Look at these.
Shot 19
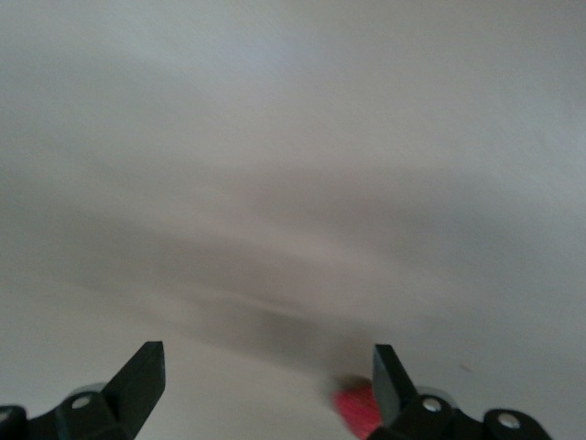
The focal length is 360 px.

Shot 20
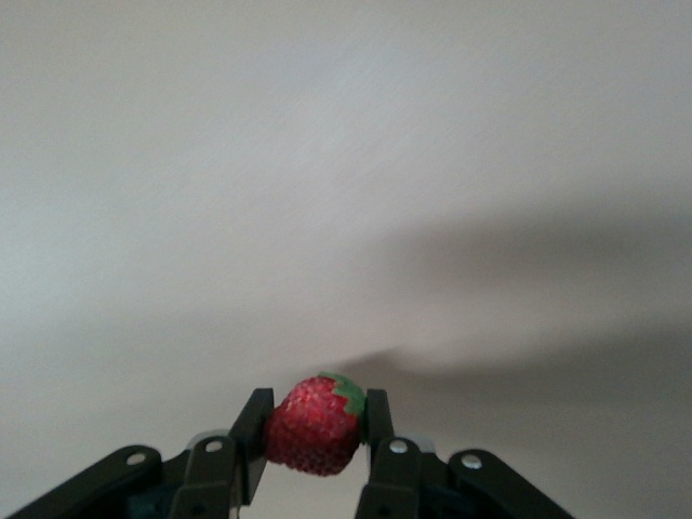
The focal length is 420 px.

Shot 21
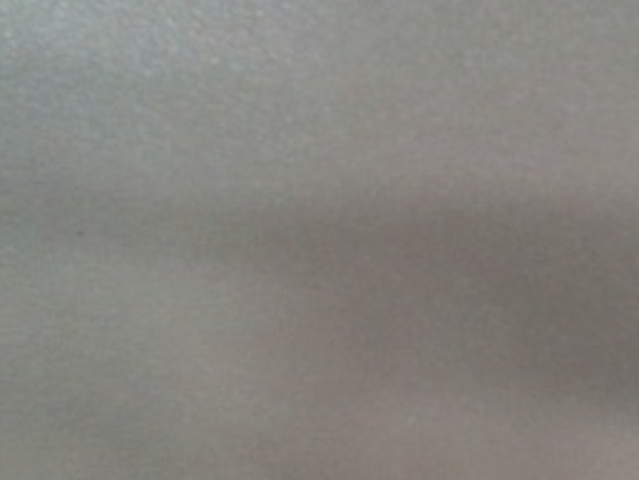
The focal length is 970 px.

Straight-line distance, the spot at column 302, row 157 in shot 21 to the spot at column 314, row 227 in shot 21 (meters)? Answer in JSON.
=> {"result_m": 0.010}
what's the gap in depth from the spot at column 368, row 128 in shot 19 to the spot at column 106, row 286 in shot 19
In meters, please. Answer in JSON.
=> {"result_m": 0.036}
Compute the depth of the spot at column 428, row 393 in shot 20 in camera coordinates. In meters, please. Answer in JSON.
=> {"result_m": 0.175}
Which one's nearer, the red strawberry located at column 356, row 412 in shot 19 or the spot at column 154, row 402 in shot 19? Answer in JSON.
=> {"result": "spot at column 154, row 402 in shot 19"}
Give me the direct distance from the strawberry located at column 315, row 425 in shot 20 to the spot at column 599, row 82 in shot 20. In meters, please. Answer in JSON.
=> {"result_m": 0.150}
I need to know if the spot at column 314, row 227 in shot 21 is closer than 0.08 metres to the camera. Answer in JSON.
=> {"result": false}
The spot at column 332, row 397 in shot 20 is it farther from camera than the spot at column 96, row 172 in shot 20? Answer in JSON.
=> {"result": false}
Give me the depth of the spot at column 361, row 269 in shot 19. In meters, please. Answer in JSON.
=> {"result_m": 0.198}
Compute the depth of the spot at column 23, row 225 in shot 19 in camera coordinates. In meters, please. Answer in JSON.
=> {"result_m": 0.204}
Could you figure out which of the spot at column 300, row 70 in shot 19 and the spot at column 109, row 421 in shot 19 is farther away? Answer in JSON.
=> {"result": "spot at column 300, row 70 in shot 19"}
